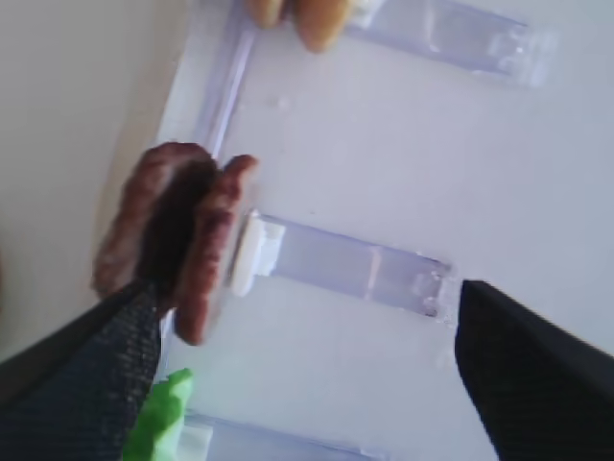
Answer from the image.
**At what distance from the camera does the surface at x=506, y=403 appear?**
I'd estimate 9.8 cm.

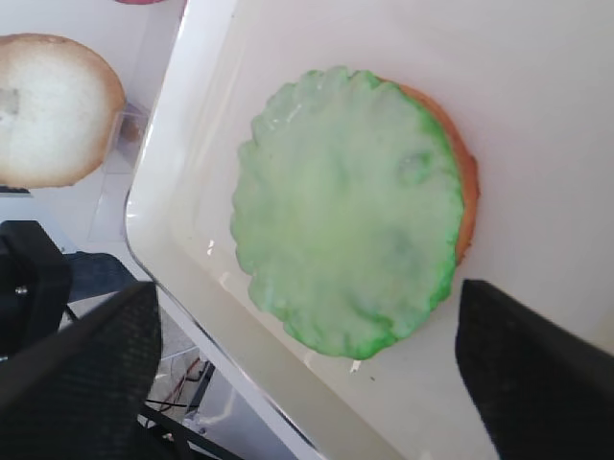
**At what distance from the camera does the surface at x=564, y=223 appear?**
I'd estimate 16.0 cm.

